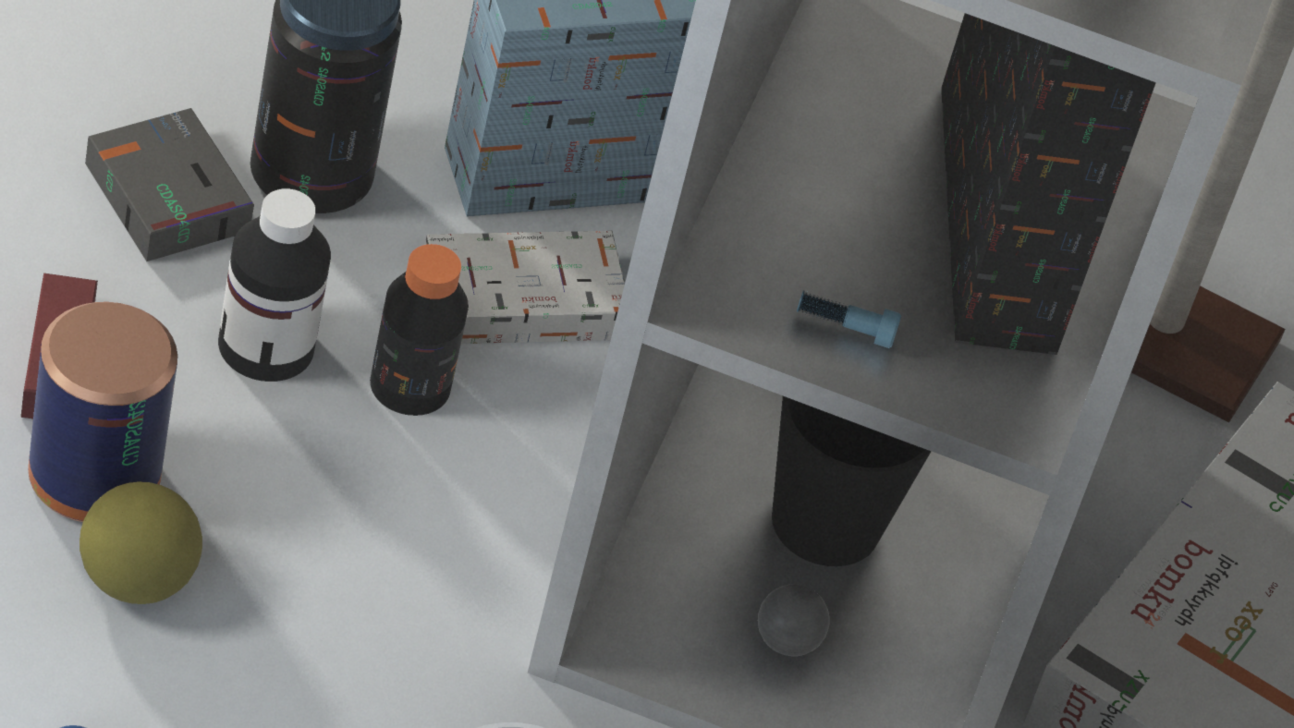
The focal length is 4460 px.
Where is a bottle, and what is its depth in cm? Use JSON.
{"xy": [274, 290], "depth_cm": 250.6}
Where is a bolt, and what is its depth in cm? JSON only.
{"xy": [854, 318], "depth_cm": 224.2}
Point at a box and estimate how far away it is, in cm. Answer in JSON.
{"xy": [537, 285], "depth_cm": 261.5}
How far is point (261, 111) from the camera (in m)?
2.623
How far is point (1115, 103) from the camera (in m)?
2.133
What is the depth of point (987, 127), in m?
2.244
